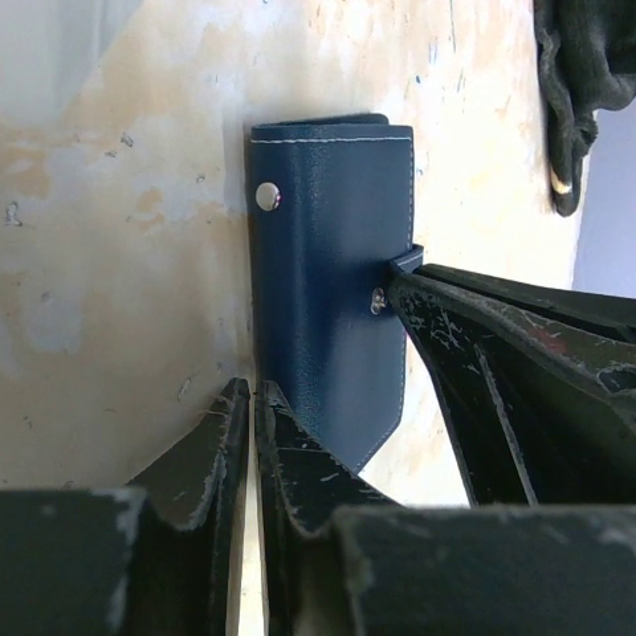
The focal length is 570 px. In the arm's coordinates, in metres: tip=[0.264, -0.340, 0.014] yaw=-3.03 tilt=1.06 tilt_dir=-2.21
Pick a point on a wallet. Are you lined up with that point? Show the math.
Wallet: at (330, 166)
Where the gripper would land, going straight down: (247, 392)
Error right in the image ≈ 0.019 m
Error up in the image ≈ 0.058 m
Image right, in the arm's axes = (cos(yaw), sin(yaw)) = (cos(-3.03), sin(-3.03)) = (-0.994, -0.111)
Image up, in the arm's axes = (-sin(yaw), cos(yaw)) = (0.111, -0.994)
Move = error right × image right + error up × image up = 0.019 × (-0.994, -0.111) + 0.058 × (0.111, -0.994) = (-0.012, -0.060) m
Target = tip + move = (0.264, -0.340) + (-0.012, -0.060) = (0.252, -0.400) m
Distance to move = √((-0.012)² + (-0.060)²) = 0.061 m
Lined up (within 0.02 m)? 0.061 ≥ 0.02, so no
